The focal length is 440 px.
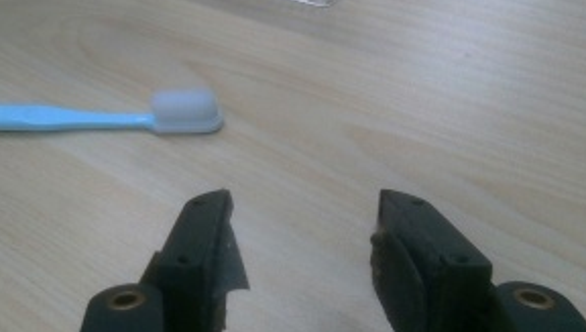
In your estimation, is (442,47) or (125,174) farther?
(442,47)

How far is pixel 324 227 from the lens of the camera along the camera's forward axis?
155mm

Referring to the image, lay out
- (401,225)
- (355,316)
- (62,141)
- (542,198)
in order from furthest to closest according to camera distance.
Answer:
(62,141)
(542,198)
(355,316)
(401,225)

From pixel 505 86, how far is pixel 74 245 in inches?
7.23

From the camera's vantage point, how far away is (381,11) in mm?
231

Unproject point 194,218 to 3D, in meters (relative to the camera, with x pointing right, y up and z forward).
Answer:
(-0.019, -0.010, 0.086)

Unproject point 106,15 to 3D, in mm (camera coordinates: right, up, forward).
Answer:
(-101, 82, 239)

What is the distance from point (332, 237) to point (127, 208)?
7.7 centimetres

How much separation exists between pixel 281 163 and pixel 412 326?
0.334ft

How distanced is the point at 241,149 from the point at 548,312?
0.130 metres

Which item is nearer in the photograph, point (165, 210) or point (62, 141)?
point (165, 210)

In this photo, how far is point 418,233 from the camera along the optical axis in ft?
0.271

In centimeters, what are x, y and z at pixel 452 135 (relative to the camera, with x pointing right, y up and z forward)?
(6.2, 1.2, 17.8)

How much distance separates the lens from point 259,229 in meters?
0.156

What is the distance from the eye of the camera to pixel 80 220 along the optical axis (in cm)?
16.0

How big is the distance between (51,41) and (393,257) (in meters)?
0.218

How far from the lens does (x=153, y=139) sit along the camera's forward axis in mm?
183

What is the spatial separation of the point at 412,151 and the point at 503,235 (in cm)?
4.4

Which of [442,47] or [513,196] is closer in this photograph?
[513,196]

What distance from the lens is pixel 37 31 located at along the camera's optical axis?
23.2 cm

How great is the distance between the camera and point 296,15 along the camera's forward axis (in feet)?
0.760

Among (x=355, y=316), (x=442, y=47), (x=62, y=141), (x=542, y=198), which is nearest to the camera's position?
(x=355, y=316)

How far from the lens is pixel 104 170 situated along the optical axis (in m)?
0.174
